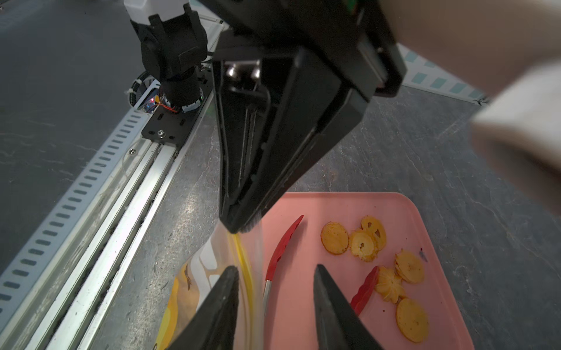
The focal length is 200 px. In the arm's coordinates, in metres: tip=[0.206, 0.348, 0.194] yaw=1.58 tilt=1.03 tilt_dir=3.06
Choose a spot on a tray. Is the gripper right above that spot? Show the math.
Tray: at (303, 318)
Going straight down, the gripper lands at: (254, 294)
Gap right in the picture ≈ 0.062 m
Gap up in the picture ≈ -0.024 m
Picture right, in the arm's axes = (cos(yaw), sin(yaw)) = (cos(1.58), sin(1.58)) = (-0.009, 1.000)
Picture up, in the arm's axes = (-sin(yaw), cos(yaw)) = (-1.000, -0.009)
Move = gap right × picture right + gap up × picture up = 0.062 × (-0.009, 1.000) + (-0.024) × (-1.000, -0.009) = (0.023, 0.062) m
Target = tip + move = (0.206, 0.348) + (0.023, 0.062) = (0.229, 0.410) m
Length of the move = √(0.023² + 0.062²) = 0.066 m
Lined up (within 0.02 m)? 0.066 ≥ 0.02, so no
